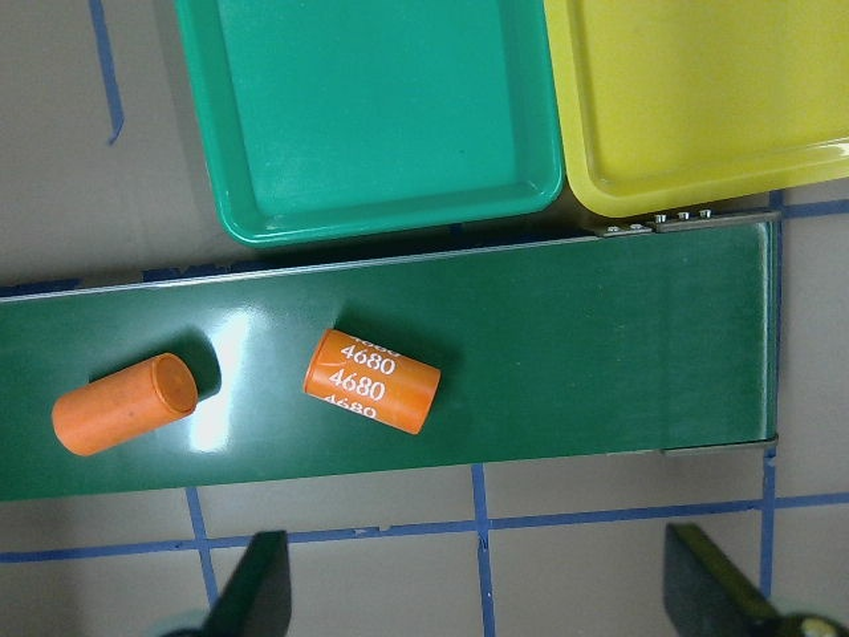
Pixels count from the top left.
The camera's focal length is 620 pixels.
What two moves in the plane at right angles to the fingers would put the TCP in line with the green tray at (366, 116)?
Options: 0.057 m left / 0.172 m up | 0.057 m right / 0.172 m up | 0.057 m right / 0.172 m down | 0.057 m left / 0.172 m down
0.057 m left / 0.172 m up
How far forward until the jaws are level with the green tray at (366, 116)?
Options: 0.310 m | 0.170 m | 0.094 m
0.310 m
